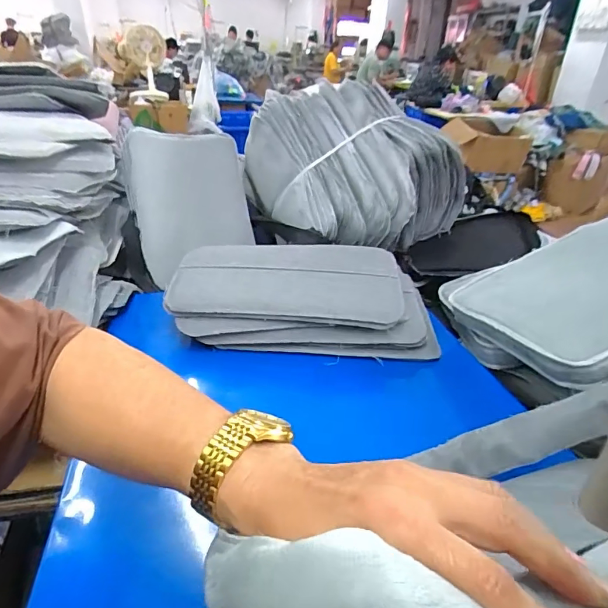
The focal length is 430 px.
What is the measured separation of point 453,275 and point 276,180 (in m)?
0.440

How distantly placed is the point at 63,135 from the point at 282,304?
1.782 ft

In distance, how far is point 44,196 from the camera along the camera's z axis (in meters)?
0.628

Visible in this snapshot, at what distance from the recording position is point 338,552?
16.4 cm

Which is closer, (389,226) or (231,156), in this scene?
(389,226)

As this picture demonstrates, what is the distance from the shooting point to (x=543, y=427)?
1.345 feet

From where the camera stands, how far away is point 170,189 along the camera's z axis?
40.93 inches

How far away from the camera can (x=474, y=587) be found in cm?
16.3

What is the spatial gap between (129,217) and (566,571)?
3.044 feet

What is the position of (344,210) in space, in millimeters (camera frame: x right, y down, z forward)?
(80, -184, 848)

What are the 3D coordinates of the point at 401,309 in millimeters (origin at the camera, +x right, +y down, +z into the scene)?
(146, 8, 644)

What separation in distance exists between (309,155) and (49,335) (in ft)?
2.370

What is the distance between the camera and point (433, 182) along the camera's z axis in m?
0.885

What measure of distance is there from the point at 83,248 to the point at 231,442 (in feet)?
1.843

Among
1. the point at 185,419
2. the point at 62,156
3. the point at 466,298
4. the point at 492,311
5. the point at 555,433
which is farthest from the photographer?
the point at 62,156

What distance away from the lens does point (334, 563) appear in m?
0.160

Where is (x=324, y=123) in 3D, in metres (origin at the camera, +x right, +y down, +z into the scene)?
(0.041, -0.367, 0.878)

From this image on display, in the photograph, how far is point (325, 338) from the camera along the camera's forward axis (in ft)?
2.112

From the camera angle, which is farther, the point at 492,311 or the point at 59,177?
the point at 59,177

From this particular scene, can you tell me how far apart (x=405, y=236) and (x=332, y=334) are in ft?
1.511

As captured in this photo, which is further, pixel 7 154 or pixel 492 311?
pixel 7 154

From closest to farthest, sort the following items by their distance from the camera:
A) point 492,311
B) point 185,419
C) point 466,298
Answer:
point 185,419
point 492,311
point 466,298

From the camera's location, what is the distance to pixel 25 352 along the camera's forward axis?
28.0 cm
